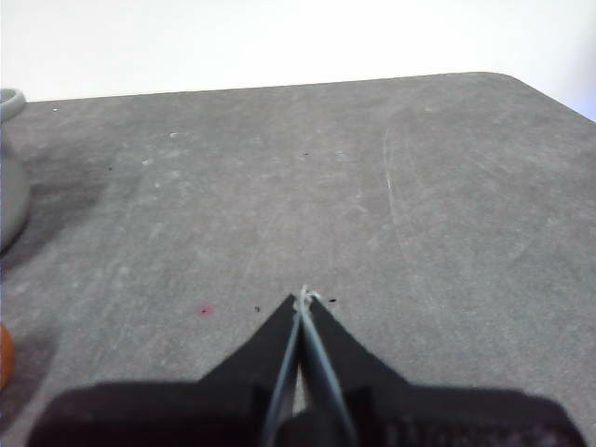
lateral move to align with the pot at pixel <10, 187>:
0.24 m to the left
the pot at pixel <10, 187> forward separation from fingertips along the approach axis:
0.22 m
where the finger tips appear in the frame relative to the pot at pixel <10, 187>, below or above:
below
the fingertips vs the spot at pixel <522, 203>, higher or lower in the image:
lower
